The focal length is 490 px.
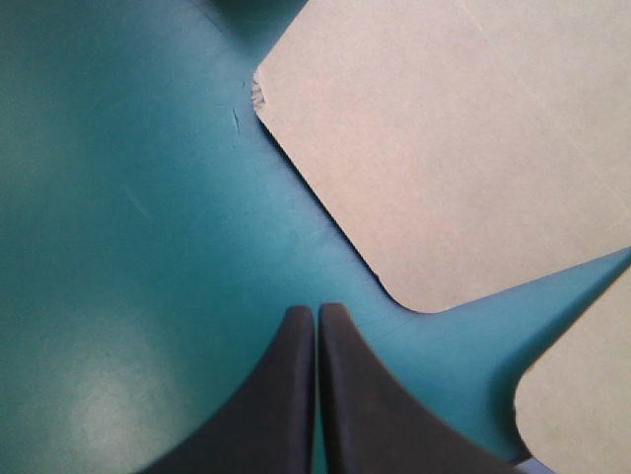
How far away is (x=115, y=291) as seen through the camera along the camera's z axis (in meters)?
0.197

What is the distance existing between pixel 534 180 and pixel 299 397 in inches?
6.49

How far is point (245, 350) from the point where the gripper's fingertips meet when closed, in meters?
0.081

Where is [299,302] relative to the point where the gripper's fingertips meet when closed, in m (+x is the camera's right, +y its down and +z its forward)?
(-0.007, 0.005, 0.076)

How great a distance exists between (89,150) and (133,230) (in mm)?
40

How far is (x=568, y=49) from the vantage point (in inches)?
8.49

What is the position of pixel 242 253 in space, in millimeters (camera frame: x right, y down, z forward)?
(-29, 17, 200)

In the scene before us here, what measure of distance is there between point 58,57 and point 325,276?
151mm

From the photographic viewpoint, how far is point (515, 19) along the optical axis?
218mm

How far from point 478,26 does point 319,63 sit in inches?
2.85

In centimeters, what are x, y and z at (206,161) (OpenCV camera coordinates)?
(-4.5, -2.2, 20.7)

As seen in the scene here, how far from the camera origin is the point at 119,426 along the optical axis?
18.7 centimetres

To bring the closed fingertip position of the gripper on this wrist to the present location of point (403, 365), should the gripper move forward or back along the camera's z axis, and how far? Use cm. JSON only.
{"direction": "forward", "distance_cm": 7.1}

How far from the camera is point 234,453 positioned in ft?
0.203

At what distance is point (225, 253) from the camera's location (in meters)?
0.200

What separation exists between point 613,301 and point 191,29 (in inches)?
8.27

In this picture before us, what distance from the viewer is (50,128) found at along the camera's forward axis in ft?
0.689

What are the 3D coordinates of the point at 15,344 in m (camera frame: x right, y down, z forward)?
(-0.116, 0.052, 0.193)

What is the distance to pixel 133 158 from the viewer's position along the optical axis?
0.207 m

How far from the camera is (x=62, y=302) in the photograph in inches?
7.72

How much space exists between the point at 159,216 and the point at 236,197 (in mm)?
33

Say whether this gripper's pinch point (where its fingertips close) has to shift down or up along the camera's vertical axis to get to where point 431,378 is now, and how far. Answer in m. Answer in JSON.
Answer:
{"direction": "down", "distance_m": 0.033}
